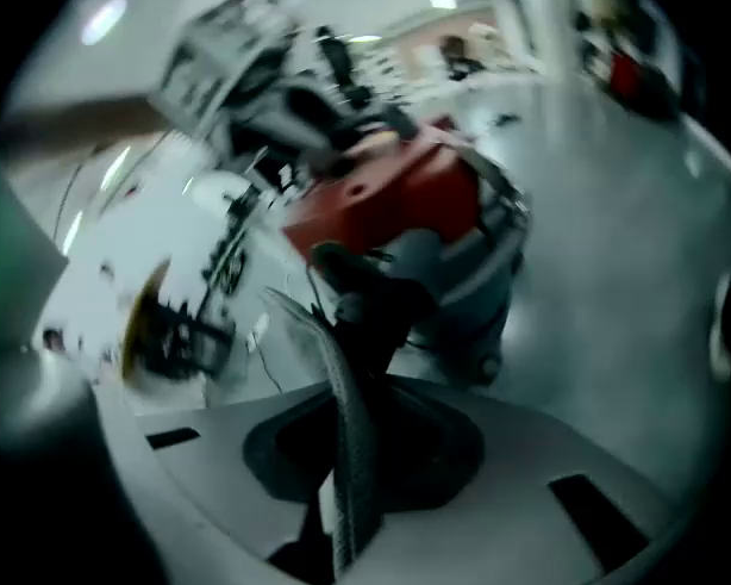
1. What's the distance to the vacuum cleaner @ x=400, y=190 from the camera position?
11.1 cm.
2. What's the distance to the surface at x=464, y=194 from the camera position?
12.3 cm.
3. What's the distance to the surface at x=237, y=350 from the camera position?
115.1 cm.
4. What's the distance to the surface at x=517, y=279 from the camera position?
40.1 cm.
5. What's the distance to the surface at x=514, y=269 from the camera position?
41.4 cm.
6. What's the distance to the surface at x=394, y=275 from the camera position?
12.3 cm.
